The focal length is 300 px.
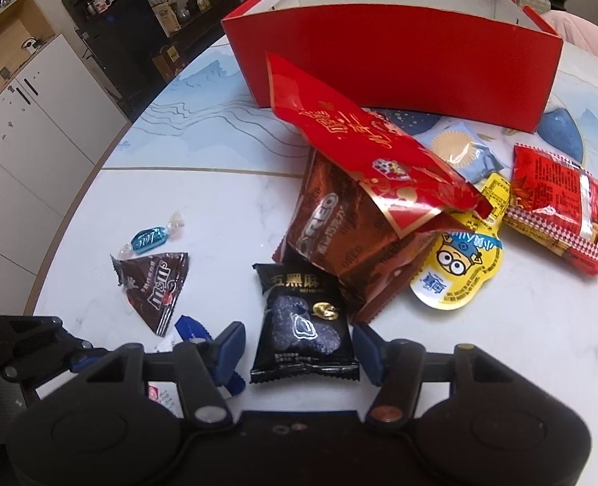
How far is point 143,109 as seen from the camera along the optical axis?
1892 mm

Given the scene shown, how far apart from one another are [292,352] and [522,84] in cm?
26.6

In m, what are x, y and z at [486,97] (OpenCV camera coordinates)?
(0.160, -0.128, 0.196)

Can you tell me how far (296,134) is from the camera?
262 millimetres

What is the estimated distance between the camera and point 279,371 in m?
0.143

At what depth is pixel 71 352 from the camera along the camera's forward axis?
12.9cm

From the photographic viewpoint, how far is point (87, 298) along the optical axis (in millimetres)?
233

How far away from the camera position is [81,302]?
0.765ft

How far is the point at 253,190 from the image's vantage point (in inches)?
9.44

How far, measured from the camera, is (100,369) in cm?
6.8

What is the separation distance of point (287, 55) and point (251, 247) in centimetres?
16.9

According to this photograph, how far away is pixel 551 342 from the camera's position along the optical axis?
5.15 inches

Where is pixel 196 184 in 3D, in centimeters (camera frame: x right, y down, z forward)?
(-9.4, -5.4, 26.2)

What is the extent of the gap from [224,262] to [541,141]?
1.004 feet

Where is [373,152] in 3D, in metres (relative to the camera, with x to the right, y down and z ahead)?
(0.039, -0.048, 0.151)

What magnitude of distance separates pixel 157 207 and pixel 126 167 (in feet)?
0.360

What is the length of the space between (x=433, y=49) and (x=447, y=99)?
0.055 m

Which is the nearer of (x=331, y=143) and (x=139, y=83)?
(x=331, y=143)

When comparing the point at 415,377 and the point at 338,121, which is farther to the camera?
the point at 338,121

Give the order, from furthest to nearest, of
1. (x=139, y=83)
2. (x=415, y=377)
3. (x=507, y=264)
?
1. (x=139, y=83)
2. (x=507, y=264)
3. (x=415, y=377)

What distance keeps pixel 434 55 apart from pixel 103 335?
35.6 centimetres

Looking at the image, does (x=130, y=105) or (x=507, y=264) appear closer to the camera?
(x=507, y=264)

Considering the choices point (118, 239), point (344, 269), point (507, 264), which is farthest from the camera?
point (118, 239)
